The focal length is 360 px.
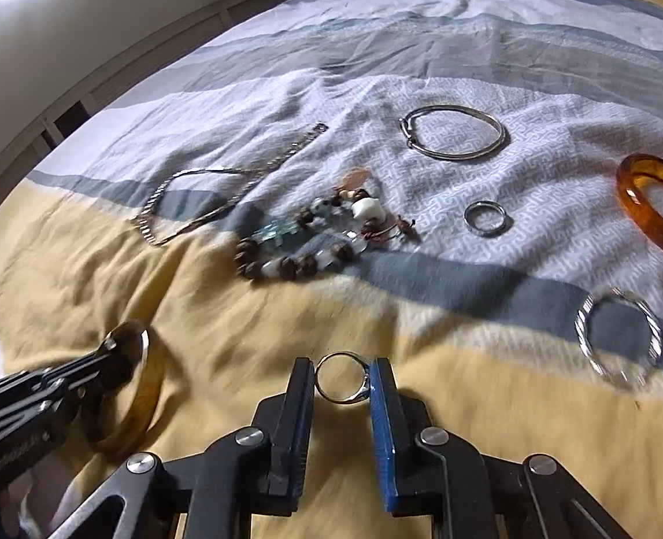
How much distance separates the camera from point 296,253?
0.570 feet

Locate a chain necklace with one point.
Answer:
(211, 199)

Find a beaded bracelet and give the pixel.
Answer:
(310, 240)

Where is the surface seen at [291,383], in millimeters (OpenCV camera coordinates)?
(-12, 33, 99)

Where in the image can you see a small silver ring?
[341, 381]

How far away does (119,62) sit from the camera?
0.997 m

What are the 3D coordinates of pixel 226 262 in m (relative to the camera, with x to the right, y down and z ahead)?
(-0.054, -0.004, 0.178)

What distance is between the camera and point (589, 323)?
107mm

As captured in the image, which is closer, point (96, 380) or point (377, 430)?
point (377, 430)

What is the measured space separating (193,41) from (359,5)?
102.0 cm

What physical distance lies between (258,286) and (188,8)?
1578 millimetres

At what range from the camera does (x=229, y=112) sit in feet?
1.019

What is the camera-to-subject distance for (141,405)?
137mm

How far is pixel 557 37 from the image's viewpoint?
28.7cm

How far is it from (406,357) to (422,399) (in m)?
0.018

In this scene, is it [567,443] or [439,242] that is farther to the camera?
[439,242]

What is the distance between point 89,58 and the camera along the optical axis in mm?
892

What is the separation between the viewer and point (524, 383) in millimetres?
104

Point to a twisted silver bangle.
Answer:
(619,339)

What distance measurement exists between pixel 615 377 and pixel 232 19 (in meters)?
1.821

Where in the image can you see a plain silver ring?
[488,218]

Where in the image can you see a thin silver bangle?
(455, 135)

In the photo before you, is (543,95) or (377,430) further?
(543,95)
